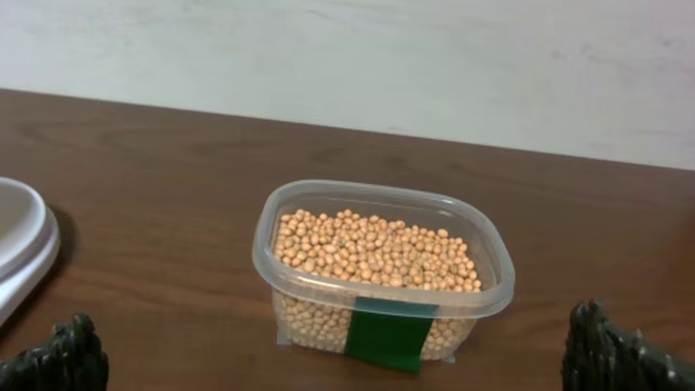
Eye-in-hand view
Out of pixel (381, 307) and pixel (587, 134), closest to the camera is pixel (381, 307).
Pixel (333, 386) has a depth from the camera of 28.0 centimetres.
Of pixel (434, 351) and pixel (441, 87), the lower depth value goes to pixel (434, 351).
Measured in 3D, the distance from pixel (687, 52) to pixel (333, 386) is 62.7 centimetres.
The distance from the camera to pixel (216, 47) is 56.8 centimetres.
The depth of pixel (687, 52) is 60.9 centimetres.
